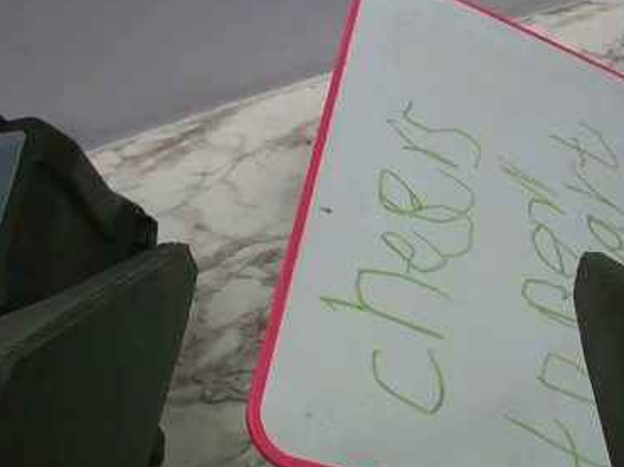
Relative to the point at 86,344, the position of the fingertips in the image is higher.
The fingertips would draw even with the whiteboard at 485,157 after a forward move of 23.2 cm.
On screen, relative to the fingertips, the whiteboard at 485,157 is higher.
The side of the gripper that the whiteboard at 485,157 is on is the right.
